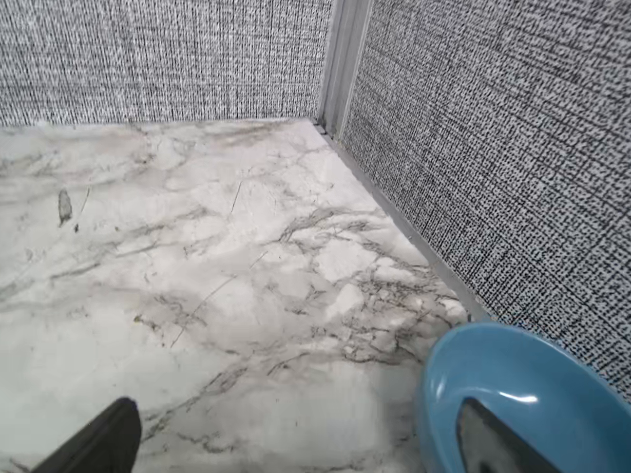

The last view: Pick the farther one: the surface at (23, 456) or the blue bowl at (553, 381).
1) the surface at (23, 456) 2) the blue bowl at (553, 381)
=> 2)
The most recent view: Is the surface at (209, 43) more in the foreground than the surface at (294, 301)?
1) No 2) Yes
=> 1)
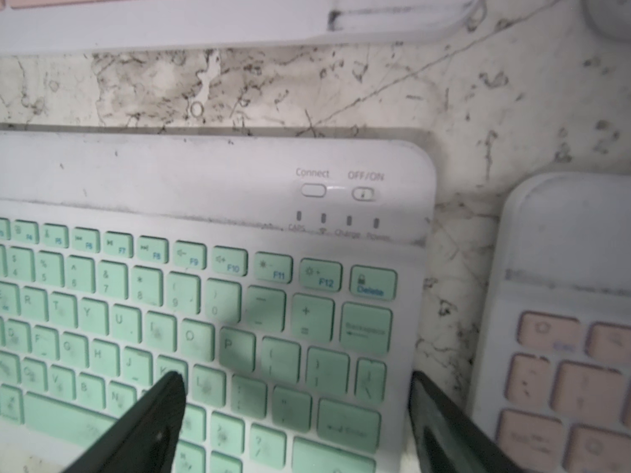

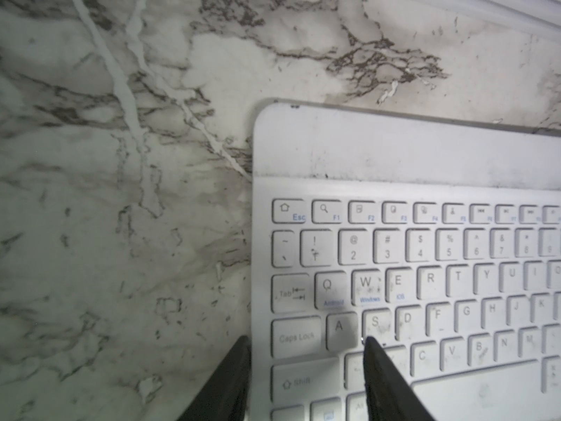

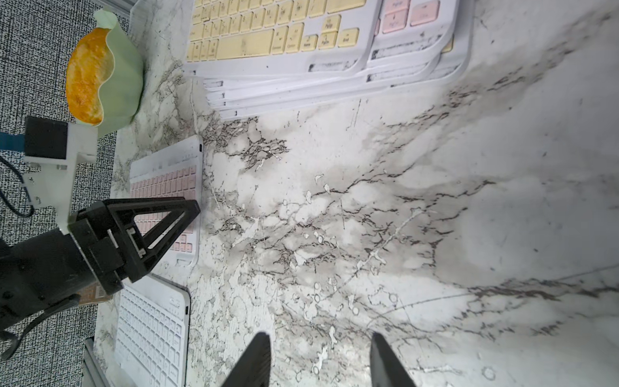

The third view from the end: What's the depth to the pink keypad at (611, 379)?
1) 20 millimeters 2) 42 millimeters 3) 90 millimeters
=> 3)
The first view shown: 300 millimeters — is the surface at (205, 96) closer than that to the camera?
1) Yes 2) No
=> 2)
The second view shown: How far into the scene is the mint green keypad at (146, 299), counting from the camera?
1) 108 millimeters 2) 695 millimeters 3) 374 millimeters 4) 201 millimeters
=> 1)
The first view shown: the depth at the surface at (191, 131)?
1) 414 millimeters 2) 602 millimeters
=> 1)
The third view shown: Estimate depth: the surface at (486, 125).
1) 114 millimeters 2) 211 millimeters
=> 1)
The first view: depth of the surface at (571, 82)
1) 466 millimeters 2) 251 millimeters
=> 2)
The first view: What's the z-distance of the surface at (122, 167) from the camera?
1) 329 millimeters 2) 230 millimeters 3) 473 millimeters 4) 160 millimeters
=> 1)
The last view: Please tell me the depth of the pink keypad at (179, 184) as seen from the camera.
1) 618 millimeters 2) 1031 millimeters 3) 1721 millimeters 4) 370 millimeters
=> 4)
